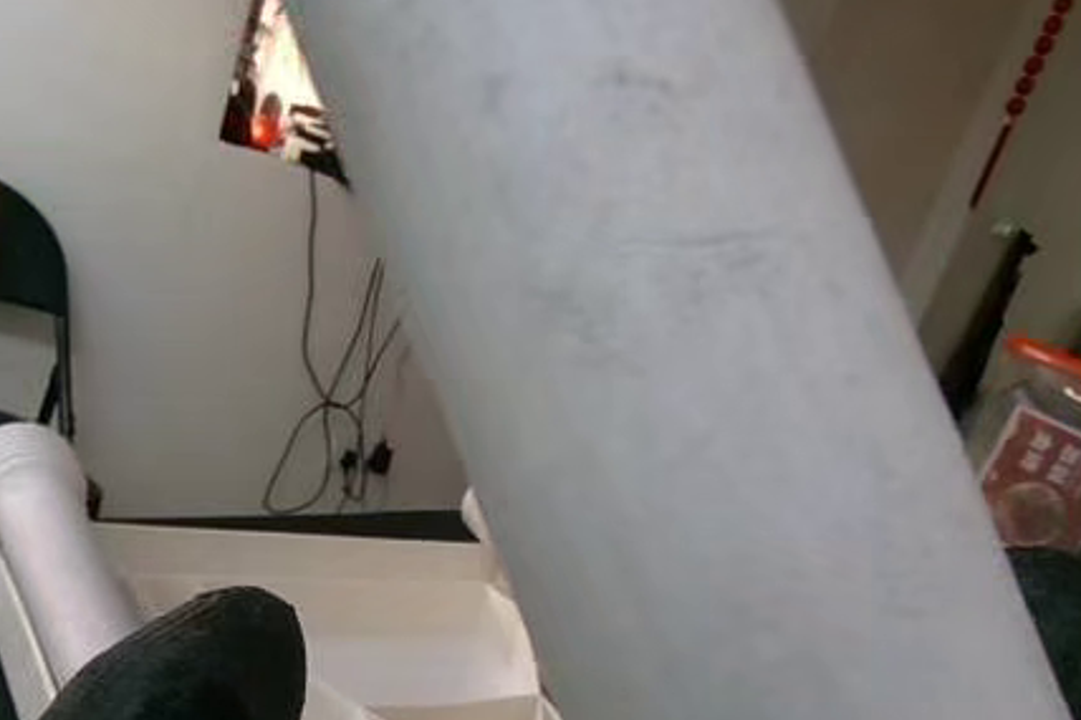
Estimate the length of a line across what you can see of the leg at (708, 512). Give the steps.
Physical size ~ 3.2 cm
Edges: (516, 589), (948, 416)
Size in the image = sqrt((948 - 516)**2 + (589 - 416)**2) = 465 px
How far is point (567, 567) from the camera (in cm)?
6.6
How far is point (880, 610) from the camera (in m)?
0.061
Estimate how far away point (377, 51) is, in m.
0.066
